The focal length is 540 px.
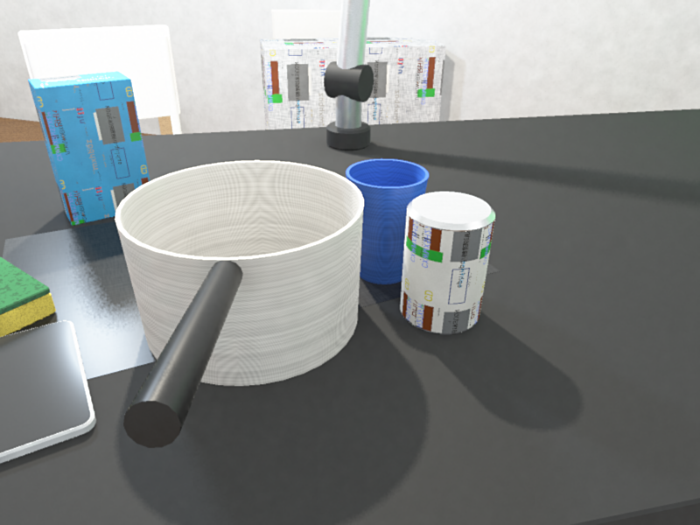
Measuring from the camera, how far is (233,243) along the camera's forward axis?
56.8 centimetres

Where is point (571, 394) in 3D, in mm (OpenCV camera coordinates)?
(172, 102, 418)

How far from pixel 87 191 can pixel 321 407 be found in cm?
43.8

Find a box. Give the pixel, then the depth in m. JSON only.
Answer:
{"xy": [91, 141], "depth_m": 0.636}

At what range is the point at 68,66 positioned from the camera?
164.1cm

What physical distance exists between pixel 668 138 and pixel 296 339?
0.92 m

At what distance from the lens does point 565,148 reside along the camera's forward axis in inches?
37.57

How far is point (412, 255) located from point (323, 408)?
0.15m

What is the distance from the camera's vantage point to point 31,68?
1.59m

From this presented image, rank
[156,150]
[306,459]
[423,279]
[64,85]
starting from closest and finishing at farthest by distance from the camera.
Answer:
1. [306,459]
2. [423,279]
3. [64,85]
4. [156,150]

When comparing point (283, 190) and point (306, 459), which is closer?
point (306, 459)

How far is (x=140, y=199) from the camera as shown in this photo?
0.47 metres

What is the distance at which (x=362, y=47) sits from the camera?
2.864ft

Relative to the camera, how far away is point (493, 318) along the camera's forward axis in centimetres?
50.3

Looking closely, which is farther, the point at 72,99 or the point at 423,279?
the point at 72,99

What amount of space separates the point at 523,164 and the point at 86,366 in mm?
705

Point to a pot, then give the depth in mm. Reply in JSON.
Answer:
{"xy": [275, 292], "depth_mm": 384}

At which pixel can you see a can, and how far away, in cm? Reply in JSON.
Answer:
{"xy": [445, 261], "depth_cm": 44.0}

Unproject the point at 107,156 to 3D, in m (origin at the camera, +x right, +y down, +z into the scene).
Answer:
(-0.294, -0.129, 0.652)

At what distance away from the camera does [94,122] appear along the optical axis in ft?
2.06

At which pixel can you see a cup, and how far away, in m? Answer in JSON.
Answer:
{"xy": [385, 213], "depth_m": 0.505}
